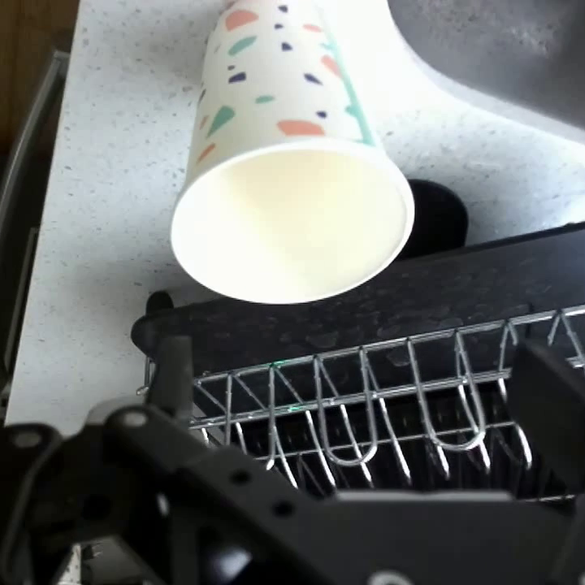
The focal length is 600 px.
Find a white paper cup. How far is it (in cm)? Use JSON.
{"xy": [292, 218], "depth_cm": 23.9}
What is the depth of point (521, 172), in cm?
34.8
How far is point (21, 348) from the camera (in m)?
0.503
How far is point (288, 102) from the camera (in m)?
0.194
